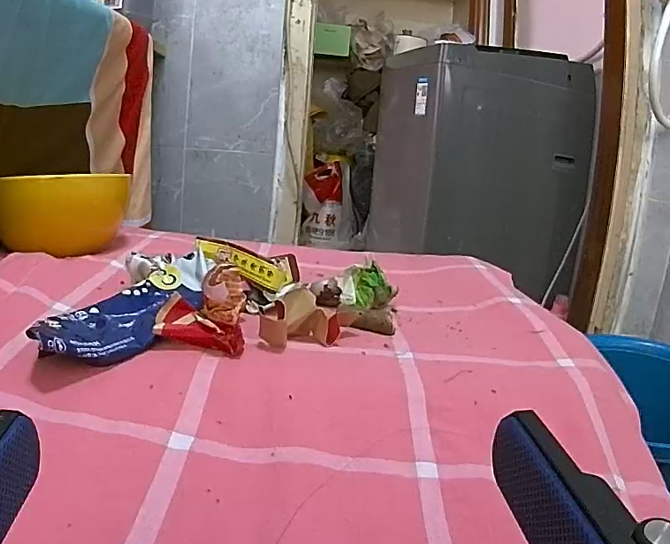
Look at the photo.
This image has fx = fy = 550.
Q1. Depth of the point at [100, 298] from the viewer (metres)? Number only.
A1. 0.339

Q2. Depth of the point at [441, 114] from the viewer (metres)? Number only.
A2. 1.270

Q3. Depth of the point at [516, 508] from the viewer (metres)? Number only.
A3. 0.104

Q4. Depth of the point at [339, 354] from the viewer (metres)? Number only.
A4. 0.304

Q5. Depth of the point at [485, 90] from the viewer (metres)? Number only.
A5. 1.275

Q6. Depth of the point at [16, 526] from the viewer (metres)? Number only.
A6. 0.149

